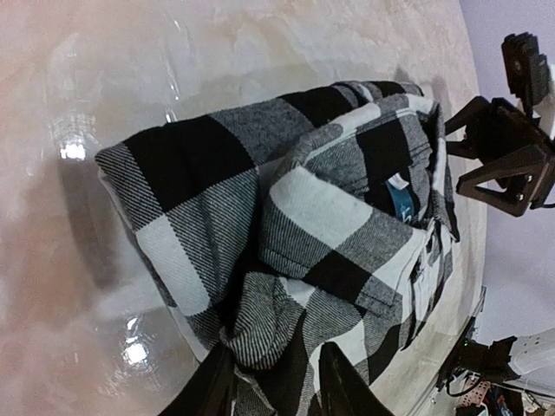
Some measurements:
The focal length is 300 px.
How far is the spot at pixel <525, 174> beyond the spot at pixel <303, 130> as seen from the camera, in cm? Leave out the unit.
5.6
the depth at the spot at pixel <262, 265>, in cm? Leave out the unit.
11.2
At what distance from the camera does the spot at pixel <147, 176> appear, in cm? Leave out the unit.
9.2
